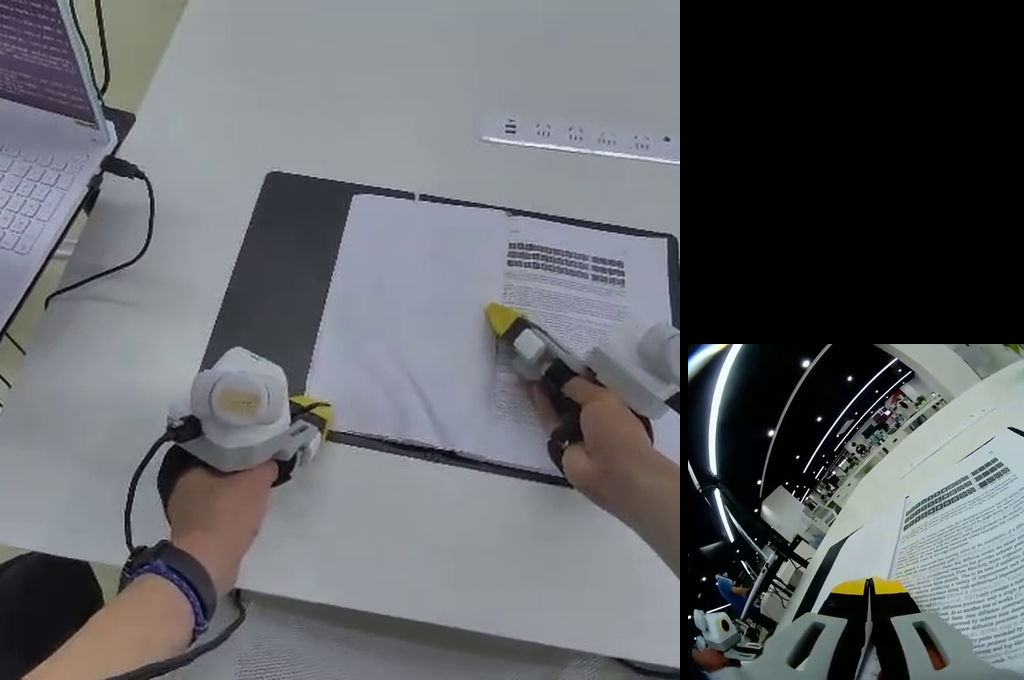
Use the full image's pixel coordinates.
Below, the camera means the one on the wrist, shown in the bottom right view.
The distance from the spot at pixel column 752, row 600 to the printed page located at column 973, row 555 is 0.53 metres.
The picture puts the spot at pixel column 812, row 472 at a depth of 5.48 metres.
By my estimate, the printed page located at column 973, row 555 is 0.07 metres from the camera.
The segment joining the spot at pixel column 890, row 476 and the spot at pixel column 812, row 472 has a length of 5.53 metres.
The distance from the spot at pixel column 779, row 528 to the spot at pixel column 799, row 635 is 5.16 metres.
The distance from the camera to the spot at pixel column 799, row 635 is 0.04 metres.
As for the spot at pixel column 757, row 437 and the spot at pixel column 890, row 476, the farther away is the spot at pixel column 757, row 437.
